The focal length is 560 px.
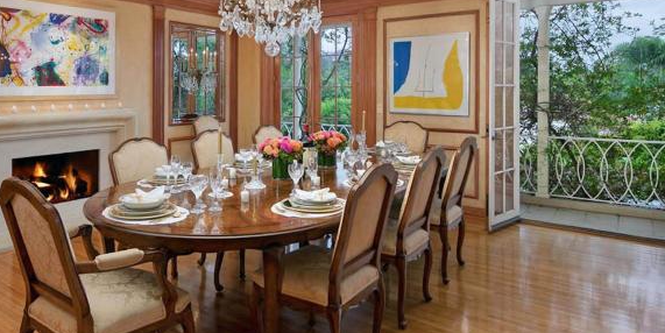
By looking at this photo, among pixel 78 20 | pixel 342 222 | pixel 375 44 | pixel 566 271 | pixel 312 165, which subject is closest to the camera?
pixel 342 222

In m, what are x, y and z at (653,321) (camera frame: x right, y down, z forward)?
(1.71, 0.84, 3.31)

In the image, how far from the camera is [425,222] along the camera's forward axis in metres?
3.42

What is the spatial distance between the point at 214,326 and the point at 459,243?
197cm

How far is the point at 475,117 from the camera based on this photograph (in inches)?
226

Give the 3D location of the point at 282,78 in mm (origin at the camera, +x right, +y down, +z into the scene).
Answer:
(-634, -1081, 6849)

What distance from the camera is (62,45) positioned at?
480 centimetres

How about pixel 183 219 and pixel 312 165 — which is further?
pixel 312 165

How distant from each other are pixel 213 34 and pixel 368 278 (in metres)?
4.73

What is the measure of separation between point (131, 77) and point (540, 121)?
4.70 m

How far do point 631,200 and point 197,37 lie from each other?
5.19 metres

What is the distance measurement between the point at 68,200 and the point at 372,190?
3.82m

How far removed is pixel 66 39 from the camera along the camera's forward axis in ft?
15.8

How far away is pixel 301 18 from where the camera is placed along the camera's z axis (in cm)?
365

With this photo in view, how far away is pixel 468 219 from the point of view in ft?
18.8

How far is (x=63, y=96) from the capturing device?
16.0 ft

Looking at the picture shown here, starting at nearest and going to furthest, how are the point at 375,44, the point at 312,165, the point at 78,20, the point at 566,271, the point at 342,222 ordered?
the point at 342,222 < the point at 312,165 < the point at 566,271 < the point at 78,20 < the point at 375,44

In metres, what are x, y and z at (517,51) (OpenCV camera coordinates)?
(1.70, -1.08, 5.52)

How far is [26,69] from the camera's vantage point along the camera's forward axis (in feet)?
14.8

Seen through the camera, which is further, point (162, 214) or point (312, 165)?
point (312, 165)

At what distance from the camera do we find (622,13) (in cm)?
661

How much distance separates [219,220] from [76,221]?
3197mm

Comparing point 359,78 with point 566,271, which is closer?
point 566,271
